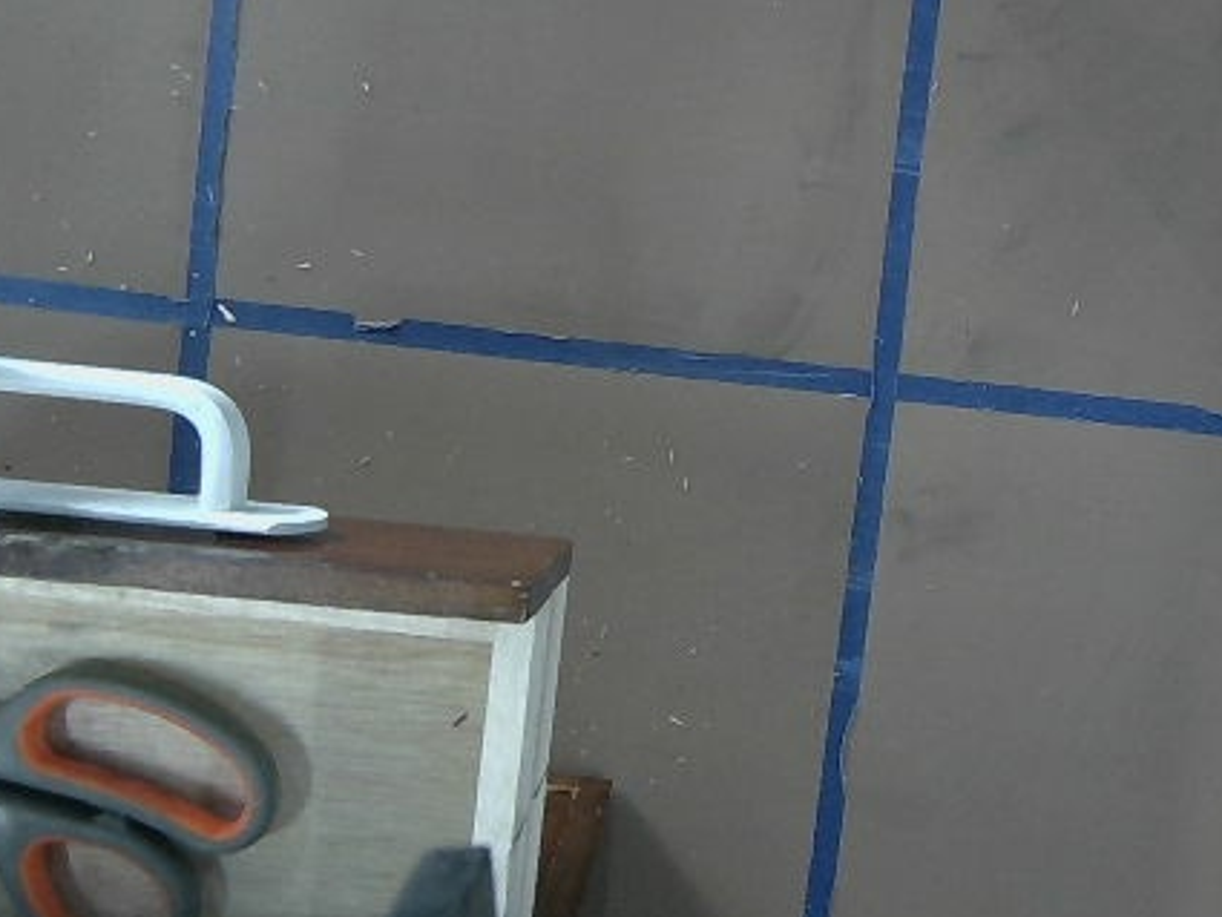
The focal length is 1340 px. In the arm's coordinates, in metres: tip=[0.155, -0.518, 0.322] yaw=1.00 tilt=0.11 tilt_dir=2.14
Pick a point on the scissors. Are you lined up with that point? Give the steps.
Scissors: pixel (107, 774)
Going straight down, the gripper lands at: (793, 548)
Gap right in the image ~ -0.186 m
Gap up in the image ~ -0.040 m
Image right, in the arm's axes = (cos(yaw), sin(yaw)) = (cos(1.00), sin(1.00)) = (0.540, 0.841)
Image up, in the arm's axes = (-sin(yaw), cos(yaw)) = (-0.841, 0.540)
Move = gap right * image right + gap up * image up = -0.186 * (0.540, 0.841) + (-0.040) * (-0.841, 0.540) = (-0.067, -0.178) m
Target = tip + move = (0.155, -0.518) + (-0.067, -0.178) = (0.088, -0.696) m
Distance to move = sqrt((-0.067)**2 + (-0.178)**2) = 0.190 m
Lined up (within 0.02 m)? 0.190 >= 0.02, so no
